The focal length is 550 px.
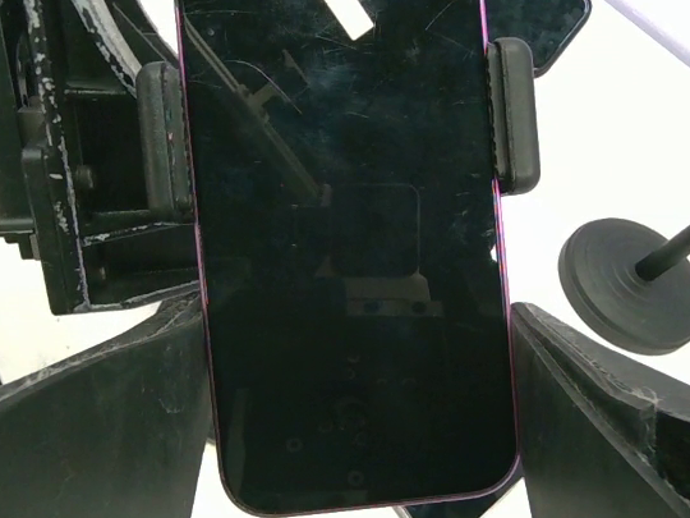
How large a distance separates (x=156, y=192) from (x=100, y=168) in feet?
0.163

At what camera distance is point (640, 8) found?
624mm

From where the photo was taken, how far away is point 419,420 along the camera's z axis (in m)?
0.124

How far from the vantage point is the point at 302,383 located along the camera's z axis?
12.3 cm

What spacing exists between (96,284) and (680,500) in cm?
15.0

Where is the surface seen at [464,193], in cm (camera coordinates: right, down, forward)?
(2.6, -1.4, 12.0)

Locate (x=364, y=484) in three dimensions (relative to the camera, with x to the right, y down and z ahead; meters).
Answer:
(0.005, 0.050, 0.125)

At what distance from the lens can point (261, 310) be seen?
12.1 centimetres

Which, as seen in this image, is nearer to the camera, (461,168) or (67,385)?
(67,385)

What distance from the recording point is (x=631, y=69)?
0.565 metres

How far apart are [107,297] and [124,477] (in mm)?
85

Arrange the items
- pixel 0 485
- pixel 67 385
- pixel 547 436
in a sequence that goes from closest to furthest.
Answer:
pixel 0 485 → pixel 67 385 → pixel 547 436

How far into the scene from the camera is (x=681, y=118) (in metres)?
0.536

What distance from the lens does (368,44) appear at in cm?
11.7

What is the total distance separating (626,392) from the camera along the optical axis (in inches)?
3.25

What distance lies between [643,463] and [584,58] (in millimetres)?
585

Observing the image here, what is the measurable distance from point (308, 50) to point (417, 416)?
83 mm

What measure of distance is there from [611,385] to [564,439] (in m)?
0.020

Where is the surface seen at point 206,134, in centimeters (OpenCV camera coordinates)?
(-2.9, -2.6, 11.7)

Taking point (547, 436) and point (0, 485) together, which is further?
point (547, 436)

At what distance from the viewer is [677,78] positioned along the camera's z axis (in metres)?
0.573

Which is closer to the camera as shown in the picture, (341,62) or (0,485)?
(0,485)

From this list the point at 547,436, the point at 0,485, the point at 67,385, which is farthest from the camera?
the point at 547,436
